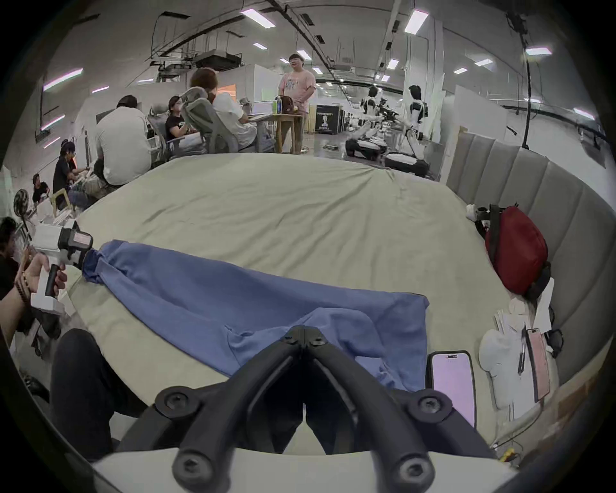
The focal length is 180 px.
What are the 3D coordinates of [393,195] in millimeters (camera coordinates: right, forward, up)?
(301, 588, 181)

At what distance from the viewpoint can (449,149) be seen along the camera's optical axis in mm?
2014

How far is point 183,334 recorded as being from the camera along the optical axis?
181 mm

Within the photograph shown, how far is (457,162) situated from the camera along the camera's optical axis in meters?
0.70

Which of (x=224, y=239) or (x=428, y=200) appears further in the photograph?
(x=428, y=200)

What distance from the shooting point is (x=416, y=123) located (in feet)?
6.56

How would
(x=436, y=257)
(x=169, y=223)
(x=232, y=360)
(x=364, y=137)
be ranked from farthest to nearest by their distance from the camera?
(x=364, y=137), (x=169, y=223), (x=436, y=257), (x=232, y=360)

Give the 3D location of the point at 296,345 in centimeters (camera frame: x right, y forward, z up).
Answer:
(-0.6, 8.2, -4.9)

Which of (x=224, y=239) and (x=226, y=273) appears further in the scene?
(x=224, y=239)

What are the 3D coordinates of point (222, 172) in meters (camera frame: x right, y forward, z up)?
(-0.382, 0.715, 0.332)

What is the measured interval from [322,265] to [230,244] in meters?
0.18

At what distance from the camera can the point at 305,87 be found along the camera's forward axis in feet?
6.04

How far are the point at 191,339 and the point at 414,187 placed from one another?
0.89m

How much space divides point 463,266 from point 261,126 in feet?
5.28

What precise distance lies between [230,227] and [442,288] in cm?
44.8

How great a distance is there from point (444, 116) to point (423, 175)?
4.305 ft

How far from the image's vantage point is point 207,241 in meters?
0.34

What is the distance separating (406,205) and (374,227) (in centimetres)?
22.2

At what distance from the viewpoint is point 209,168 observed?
76.7 cm

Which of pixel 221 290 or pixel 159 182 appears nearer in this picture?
pixel 221 290

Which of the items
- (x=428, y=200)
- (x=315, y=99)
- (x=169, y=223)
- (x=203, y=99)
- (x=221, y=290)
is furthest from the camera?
(x=315, y=99)

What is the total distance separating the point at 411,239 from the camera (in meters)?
0.38

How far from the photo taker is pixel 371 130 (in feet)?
10.32
